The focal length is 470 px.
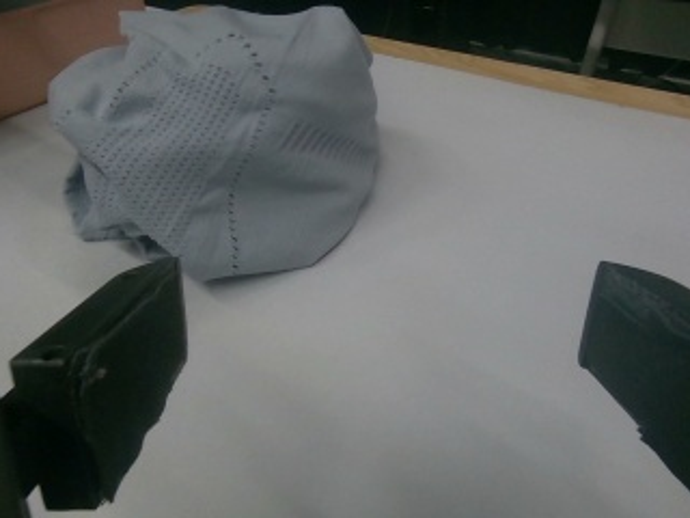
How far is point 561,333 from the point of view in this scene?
20.6cm

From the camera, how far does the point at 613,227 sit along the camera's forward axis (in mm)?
256

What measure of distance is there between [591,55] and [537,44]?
58.0 centimetres

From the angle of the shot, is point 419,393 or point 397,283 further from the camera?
point 397,283

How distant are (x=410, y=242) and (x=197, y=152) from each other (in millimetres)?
117

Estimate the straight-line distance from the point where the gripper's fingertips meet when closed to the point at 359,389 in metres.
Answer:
0.088

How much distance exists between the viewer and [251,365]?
0.197 metres

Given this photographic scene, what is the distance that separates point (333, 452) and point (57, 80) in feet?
0.699

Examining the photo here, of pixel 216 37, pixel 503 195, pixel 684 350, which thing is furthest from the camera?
pixel 503 195

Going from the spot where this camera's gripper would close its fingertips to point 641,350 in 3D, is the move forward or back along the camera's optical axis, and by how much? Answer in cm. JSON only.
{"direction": "back", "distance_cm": 3.7}

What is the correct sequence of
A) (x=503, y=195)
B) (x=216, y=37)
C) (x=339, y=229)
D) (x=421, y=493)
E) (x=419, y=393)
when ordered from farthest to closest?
(x=503, y=195)
(x=339, y=229)
(x=216, y=37)
(x=419, y=393)
(x=421, y=493)

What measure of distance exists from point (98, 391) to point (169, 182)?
15.7 centimetres

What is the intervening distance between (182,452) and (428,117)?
285mm

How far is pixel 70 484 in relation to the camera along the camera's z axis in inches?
2.53

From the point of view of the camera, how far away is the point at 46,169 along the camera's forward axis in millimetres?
318

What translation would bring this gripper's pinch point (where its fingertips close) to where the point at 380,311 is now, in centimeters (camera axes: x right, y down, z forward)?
(1.0, 1.8, 10.5)

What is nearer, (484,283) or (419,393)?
(419,393)

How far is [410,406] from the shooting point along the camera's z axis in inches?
7.16

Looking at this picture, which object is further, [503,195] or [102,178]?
[503,195]

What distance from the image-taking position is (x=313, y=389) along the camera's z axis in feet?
0.619

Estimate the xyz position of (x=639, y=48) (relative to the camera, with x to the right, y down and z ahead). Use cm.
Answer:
(90.3, -64.6, 144.6)

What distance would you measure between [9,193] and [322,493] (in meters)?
0.279

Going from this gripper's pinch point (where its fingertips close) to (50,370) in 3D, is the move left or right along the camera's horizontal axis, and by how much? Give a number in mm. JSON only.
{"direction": "left", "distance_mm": 44}

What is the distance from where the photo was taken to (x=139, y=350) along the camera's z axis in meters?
0.075

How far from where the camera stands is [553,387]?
186 mm

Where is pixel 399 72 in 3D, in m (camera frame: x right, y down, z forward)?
(0.050, -0.169, 0.424)

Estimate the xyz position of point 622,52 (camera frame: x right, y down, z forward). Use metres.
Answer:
(1.052, -0.783, 1.788)
